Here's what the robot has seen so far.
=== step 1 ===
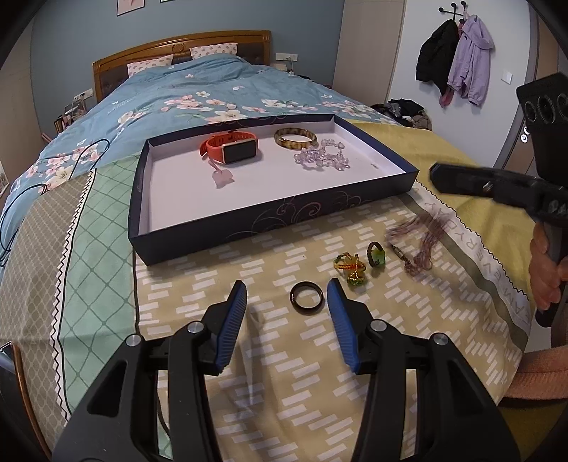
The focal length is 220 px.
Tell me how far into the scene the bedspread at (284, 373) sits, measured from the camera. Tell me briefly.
Somewhere near 105 mm.
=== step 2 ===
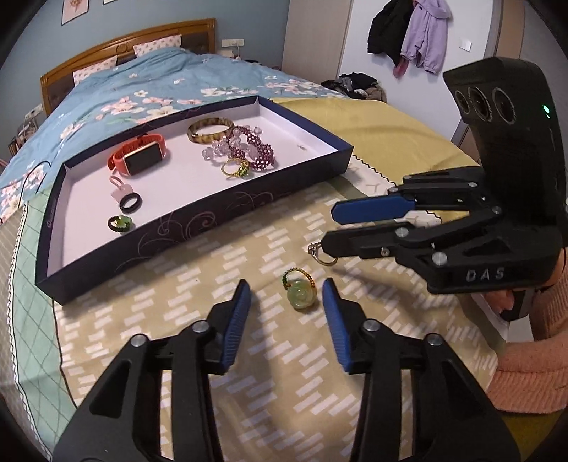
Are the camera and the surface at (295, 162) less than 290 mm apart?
yes
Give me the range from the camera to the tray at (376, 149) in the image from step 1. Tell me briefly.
Depth: 278 mm.
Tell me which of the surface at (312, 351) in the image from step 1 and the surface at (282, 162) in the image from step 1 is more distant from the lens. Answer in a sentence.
The surface at (282, 162) in the image from step 1 is the more distant one.
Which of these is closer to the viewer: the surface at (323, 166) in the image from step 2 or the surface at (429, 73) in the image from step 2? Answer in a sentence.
The surface at (323, 166) in the image from step 2 is the nearer one.
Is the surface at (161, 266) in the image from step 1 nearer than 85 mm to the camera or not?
no
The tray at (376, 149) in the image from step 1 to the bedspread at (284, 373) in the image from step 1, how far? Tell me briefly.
About 290 mm apart.
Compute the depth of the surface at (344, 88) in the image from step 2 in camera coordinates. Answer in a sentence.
Its depth is about 1384 mm.
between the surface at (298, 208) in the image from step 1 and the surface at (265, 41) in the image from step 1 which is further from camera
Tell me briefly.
Probably the surface at (265, 41) in the image from step 1.
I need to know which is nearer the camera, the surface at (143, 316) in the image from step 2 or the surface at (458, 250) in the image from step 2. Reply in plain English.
The surface at (458, 250) in the image from step 2, by the look of it.
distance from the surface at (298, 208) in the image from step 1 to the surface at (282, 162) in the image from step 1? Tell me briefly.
104 mm or so.
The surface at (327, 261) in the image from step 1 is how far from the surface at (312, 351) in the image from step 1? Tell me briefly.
About 70 mm apart.
